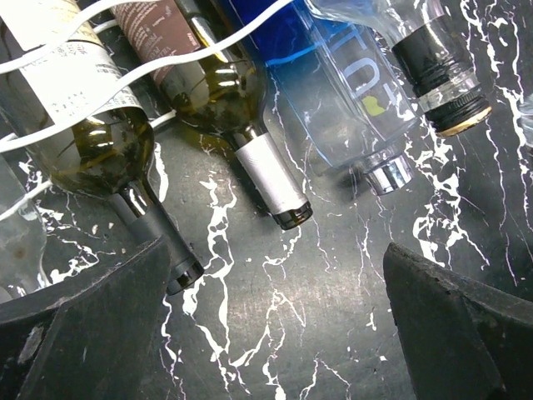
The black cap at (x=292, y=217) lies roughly 11cm from the fingertips.
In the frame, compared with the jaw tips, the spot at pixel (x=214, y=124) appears higher.
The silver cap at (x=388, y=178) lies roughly 15cm from the fingertips.
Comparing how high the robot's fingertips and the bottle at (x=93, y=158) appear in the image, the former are lower.
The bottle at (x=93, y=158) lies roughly 14cm from the fingertips.
